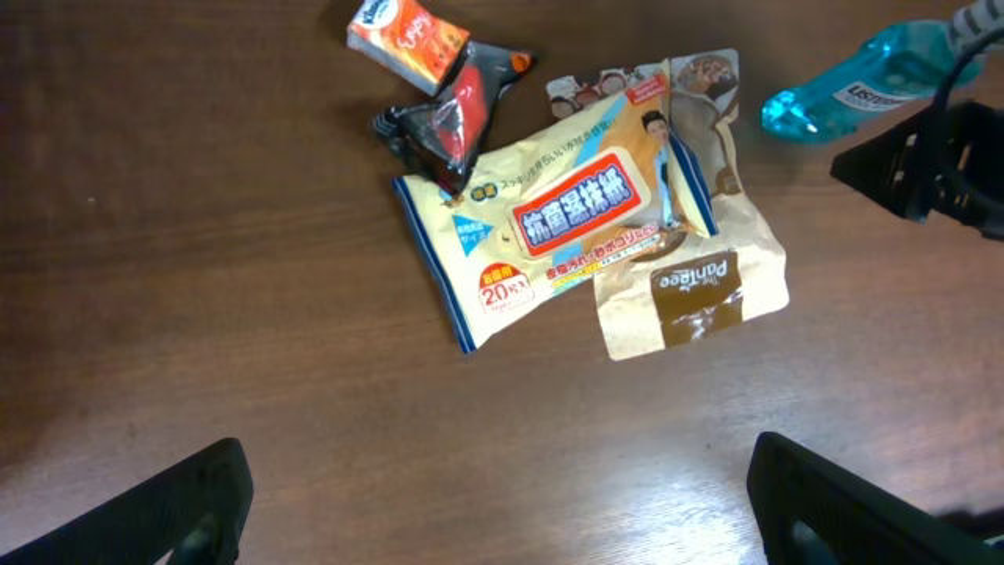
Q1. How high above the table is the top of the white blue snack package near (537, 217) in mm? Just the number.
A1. 78

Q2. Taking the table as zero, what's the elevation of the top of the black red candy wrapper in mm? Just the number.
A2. 36

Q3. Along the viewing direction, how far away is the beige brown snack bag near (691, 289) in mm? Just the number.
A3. 394

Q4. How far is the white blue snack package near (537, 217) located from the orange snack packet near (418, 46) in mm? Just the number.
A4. 148

